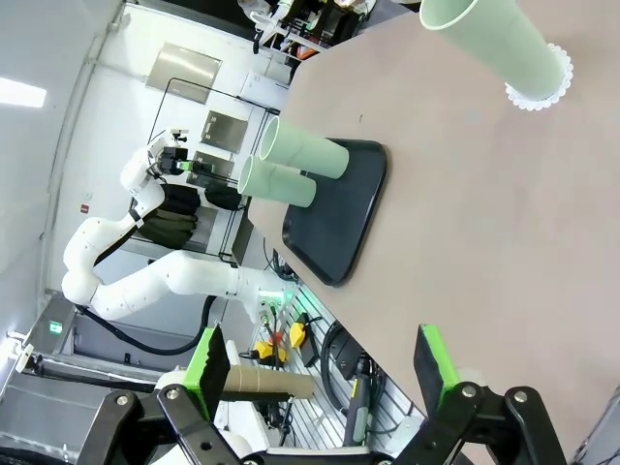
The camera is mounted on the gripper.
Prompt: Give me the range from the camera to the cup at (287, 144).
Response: 59.8 cm

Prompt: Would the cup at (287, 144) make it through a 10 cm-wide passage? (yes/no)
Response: yes

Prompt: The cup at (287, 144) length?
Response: 17.0 cm

